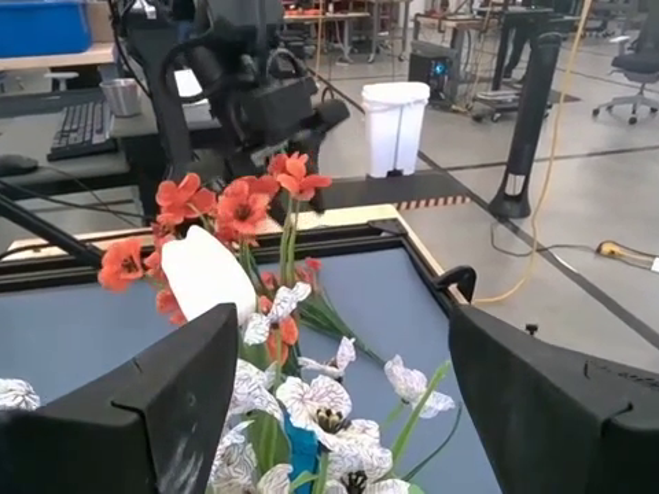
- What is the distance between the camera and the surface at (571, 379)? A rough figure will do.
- Roughly 7 cm
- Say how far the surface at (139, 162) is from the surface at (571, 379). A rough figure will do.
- Roughly 106 cm
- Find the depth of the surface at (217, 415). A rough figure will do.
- Roughly 9 cm
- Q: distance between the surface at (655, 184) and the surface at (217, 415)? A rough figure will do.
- Roughly 383 cm
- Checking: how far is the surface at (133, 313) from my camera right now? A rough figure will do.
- Roughly 65 cm
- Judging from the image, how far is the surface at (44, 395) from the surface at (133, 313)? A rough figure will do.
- Roughly 17 cm
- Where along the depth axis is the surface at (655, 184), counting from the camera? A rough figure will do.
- Roughly 315 cm
